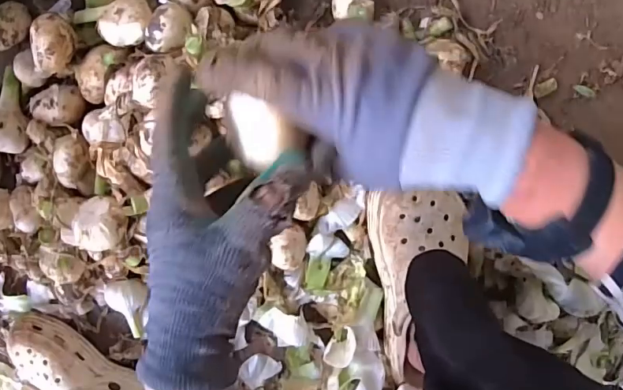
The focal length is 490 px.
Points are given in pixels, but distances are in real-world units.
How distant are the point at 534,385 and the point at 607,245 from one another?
0.094 metres

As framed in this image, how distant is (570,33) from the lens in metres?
0.498

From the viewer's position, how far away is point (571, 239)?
9.72 inches

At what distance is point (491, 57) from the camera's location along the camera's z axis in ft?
1.653

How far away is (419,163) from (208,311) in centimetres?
13.6

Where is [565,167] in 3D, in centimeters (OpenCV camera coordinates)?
(13.7, -1.6, 23.7)

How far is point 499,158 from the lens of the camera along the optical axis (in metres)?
0.244

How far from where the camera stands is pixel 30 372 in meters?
0.511

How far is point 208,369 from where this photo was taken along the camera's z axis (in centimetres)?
25.3

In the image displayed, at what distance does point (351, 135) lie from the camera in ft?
0.829

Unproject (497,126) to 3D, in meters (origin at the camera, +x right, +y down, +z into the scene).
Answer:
(0.098, -0.037, 0.243)

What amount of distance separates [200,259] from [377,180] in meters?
0.104

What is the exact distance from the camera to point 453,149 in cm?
24.7

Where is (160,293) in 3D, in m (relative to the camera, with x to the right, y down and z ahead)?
(-0.083, 0.053, 0.253)

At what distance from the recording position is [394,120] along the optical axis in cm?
24.6
